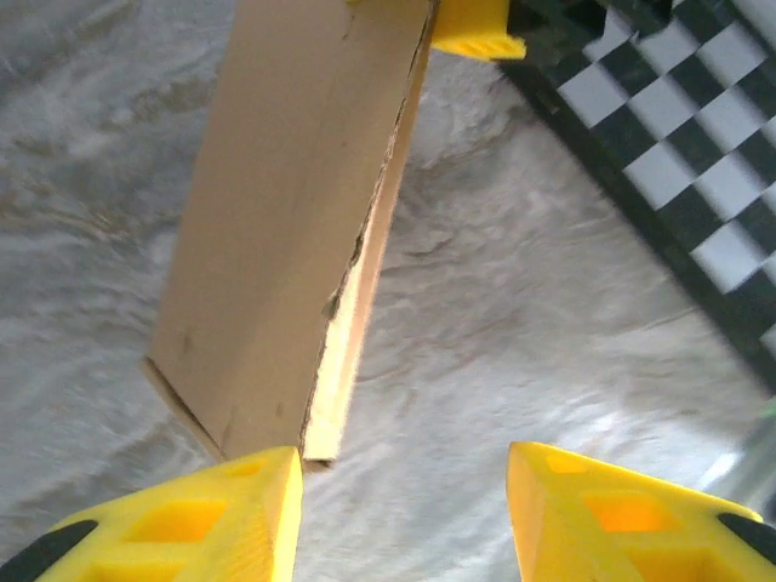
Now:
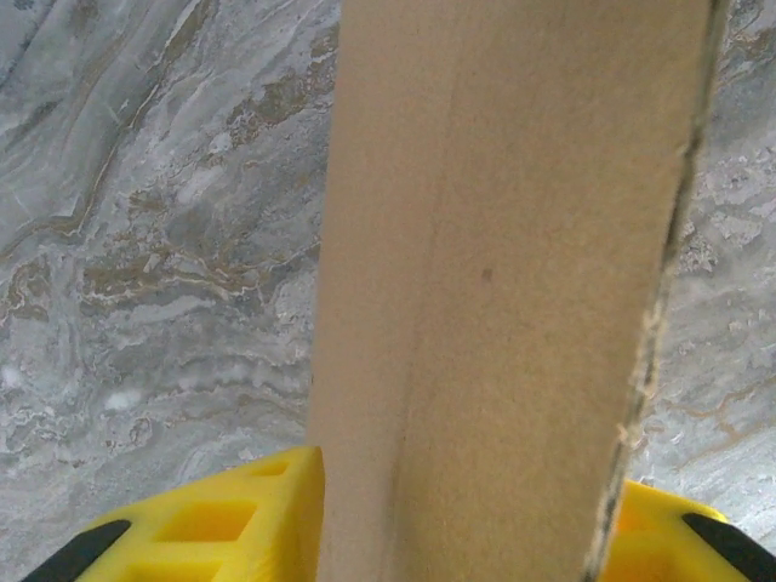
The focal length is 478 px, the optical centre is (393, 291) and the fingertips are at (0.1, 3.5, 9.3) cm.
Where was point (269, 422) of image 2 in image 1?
[128, 346]
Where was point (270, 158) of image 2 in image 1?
[167, 137]
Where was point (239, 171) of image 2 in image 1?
[135, 141]
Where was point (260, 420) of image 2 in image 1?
[119, 344]
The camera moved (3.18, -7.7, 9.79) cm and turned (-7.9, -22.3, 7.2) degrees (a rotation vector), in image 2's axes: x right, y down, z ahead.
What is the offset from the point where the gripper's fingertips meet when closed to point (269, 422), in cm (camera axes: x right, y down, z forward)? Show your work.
Same point in image 1: (128, 346)
Lens distortion: small
Without the rotation = (128, 346) rotated by (7.9, 22.3, -7.2) degrees = (342, 294)
Shift in y = 294 − 422 = -128 px
Pixels from centre = 294 − 291 = 3 px
Depth = (focal length × move down − pixels from centre × move ahead) / shift = (478 × (-7.7) − 3 × 9.79) / (-128) = (-3680.6 − 29.37) / (-128) = -3709.97 / (-128) = 29.0 cm
Right of the camera = (x − centre x) × depth / focal length = (269 − 393) × 29.0 / 478 = -7.5 cm
Down from the camera = (y − centre y) × depth / focal length = (422 − 291) × 29.0 / 478 = 7.9 cm
From the fingertips = (right, down, depth) − fingertips = (-7.5, 7.9, 29.0) − (0.1, 3.5, 9.3) = (-7.6, 4.4, 19.7) cm
Between the fingers? no
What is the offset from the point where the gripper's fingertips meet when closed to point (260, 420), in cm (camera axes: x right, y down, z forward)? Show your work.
Same point in image 1: (119, 344)
Lens distortion: small
Without the rotation = (119, 344) rotated by (7.9, 22.3, -7.2) degrees = (334, 293)
Shift in y = 293 − 420 = -127 px
Pixels from centre = 293 − 291 = 2 px
Depth = (focal length × move down − pixels from centre × move ahead) / shift = (478 × (-7.7) − 2 × 9.79) / (-127) = (-3680.6 − 19.58) / (-127) = -3700.18 / (-127) = 29.1 cm
Right of the camera = (x − centre x) × depth / focal length = (260 − 393) × 29.1 / 478 = -8.1 cm
Down from the camera = (y − centre y) × depth / focal length = (420 − 291) × 29.1 / 478 = 7.9 cm
From the fingertips = (right, down, depth) − fingertips = (-8.1, 7.9, 29.1) − (0.1, 3.5, 9.3) = (-8.2, 4.4, 19.8) cm
Between the fingers? no
